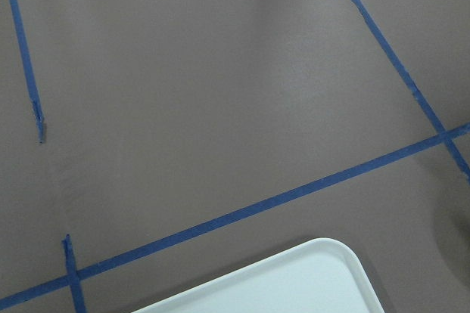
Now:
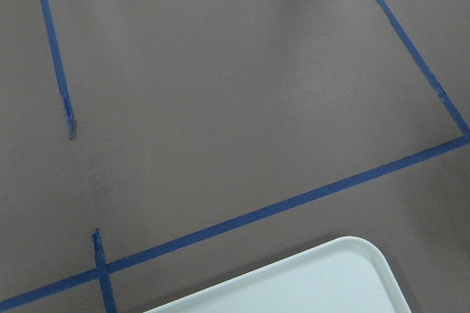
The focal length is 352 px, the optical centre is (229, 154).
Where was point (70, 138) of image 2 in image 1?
[40, 142]
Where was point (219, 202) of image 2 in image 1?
[192, 206]
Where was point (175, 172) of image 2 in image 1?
[148, 175]
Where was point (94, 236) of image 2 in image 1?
[64, 242]
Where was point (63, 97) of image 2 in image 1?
[34, 100]
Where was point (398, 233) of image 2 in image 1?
[372, 233]
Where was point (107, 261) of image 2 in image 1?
[78, 267]
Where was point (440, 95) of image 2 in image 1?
[414, 94]
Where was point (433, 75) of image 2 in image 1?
[407, 74]
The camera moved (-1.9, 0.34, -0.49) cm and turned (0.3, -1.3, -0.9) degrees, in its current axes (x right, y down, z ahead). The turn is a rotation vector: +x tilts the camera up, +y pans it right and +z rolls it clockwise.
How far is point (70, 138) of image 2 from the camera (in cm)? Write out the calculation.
Same point in image 1: (40, 142)
Lens distortion: small
Corrected for the turn = (40, 142) rotated by (-0.3, 1.3, 0.9) degrees = (50, 141)
Parallax in x = 50 - 70 = -20 px
Pixels from centre = 50 - 229 = -179 px
Depth = (focal length * move right - pixels from centre * move ahead) / parallax = (352 * (-1.9) - (-179) * (-0.49)) / (-20) = (-668.8 - 87.71) / (-20) = -756.51 / (-20) = 37.8 cm
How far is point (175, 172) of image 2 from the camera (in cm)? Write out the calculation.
Same point in image 1: (148, 175)
Lens distortion: small
Corrected for the turn = (148, 175) rotated by (-0.3, 1.3, 0.9) degrees = (156, 176)
Parallax in x = 156 - 175 = -19 px
Pixels from centre = 156 - 229 = -73 px
Depth = (focal length * move right - pixels from centre * move ahead) / parallax = (352 * (-1.9) - (-73) * (-0.49)) / (-19) = (-668.8 - 35.77) / (-19) = -704.57 / (-19) = 37.1 cm
